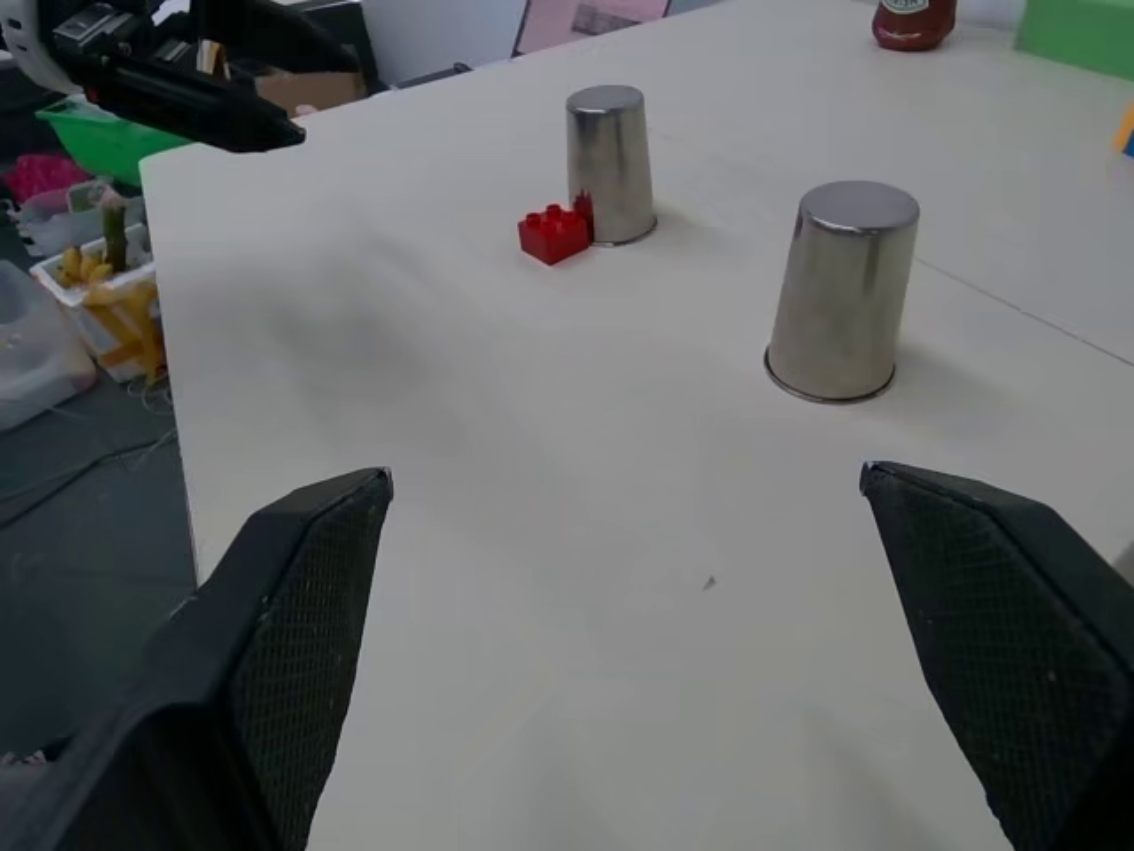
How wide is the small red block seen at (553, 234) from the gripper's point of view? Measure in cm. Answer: Looks like 2.9 cm.
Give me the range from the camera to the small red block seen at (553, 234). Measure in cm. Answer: 40.5 cm from the camera.
